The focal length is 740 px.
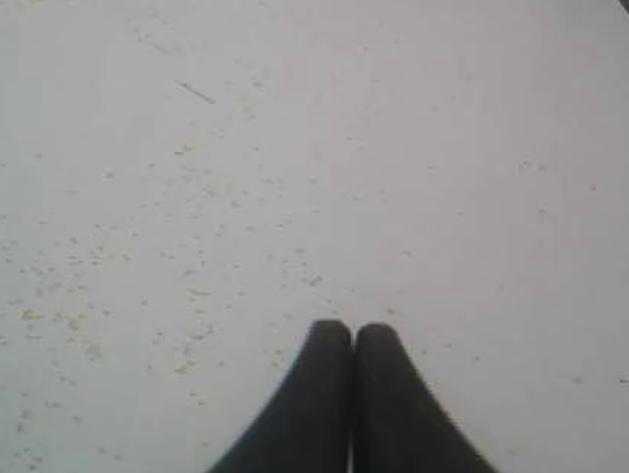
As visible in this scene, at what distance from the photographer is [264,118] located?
467 millimetres

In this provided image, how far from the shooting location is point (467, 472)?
0.254 feet

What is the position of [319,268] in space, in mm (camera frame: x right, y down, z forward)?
(3, 16, 367)

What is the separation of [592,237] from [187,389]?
228 millimetres

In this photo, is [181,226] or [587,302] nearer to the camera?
[587,302]

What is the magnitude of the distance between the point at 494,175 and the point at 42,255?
25.0 centimetres

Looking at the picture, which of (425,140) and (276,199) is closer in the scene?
(276,199)

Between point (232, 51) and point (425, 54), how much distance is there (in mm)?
143

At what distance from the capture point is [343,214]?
1.311 ft

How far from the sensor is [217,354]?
0.324 m

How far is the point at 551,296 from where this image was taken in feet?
1.188

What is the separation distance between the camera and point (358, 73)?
518mm

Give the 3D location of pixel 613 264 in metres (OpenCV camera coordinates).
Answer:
(0.155, 0.014, 0.381)

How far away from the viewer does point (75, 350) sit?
0.323 meters

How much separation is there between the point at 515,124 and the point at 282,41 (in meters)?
0.186

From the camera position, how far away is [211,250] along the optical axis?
373 millimetres

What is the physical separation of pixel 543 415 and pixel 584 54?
1.150 feet

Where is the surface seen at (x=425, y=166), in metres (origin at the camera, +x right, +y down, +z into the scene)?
(0.066, -0.042, 0.437)

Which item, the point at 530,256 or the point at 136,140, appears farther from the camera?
the point at 136,140

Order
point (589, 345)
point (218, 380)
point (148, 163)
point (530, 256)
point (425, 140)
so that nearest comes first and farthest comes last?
point (218, 380) → point (589, 345) → point (530, 256) → point (148, 163) → point (425, 140)

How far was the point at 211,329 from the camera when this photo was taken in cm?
33.5

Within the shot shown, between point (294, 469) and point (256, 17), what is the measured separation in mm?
538

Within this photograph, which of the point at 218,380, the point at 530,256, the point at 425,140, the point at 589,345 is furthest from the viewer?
the point at 425,140
